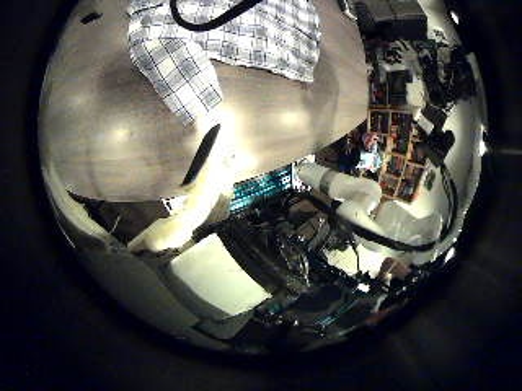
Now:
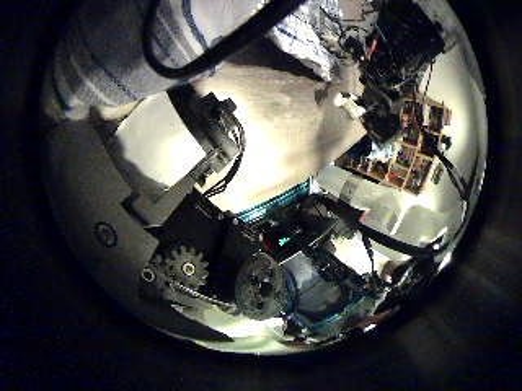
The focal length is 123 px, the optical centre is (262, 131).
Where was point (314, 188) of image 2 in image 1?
[296, 184]
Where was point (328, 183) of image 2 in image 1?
[308, 177]
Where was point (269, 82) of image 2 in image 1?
[254, 84]
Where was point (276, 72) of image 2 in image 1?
[259, 78]
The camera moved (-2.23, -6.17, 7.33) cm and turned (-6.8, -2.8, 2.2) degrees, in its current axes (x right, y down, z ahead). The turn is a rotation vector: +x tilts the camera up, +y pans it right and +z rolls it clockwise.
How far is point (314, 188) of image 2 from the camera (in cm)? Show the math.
In image 1: (296, 184)
Lens distortion: too large to triangulate
Depth by eye ≈ 43.6 cm
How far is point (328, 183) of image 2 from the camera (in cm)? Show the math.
In image 1: (308, 177)
Lens distortion: too large to triangulate
Depth by eye ≈ 37.2 cm
